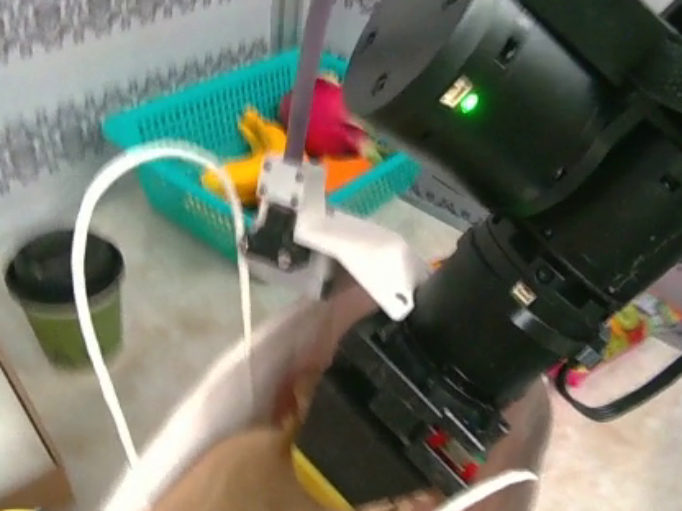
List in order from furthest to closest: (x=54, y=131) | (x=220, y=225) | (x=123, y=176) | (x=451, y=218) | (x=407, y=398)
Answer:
(x=451, y=218) → (x=123, y=176) → (x=54, y=131) → (x=220, y=225) → (x=407, y=398)

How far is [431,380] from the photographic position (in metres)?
0.218

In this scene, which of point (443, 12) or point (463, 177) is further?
point (463, 177)

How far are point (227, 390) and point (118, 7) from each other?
577mm

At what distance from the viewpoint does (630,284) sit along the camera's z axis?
7.95 inches

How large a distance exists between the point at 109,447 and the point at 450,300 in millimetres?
404

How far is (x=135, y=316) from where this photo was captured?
639mm

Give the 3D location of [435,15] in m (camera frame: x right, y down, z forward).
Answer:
(0.024, -0.059, 0.165)

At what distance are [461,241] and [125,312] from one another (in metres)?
0.488

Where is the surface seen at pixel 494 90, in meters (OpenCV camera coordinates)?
(0.038, -0.040, 0.162)

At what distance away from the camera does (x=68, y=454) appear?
0.514 meters

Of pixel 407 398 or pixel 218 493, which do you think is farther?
pixel 218 493

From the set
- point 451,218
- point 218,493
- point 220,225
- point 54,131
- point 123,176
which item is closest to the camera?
point 218,493

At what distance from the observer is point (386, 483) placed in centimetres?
23.7

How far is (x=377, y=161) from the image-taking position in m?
0.826

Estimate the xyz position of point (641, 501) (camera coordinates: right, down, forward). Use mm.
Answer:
(262, 215, 534)

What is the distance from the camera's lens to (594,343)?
21.8cm

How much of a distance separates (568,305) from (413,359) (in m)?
0.055

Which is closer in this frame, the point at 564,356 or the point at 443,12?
the point at 443,12

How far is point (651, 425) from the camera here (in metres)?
0.603

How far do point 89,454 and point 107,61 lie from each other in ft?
1.446

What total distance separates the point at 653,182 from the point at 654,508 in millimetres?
458

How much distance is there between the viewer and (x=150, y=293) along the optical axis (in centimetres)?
66.5
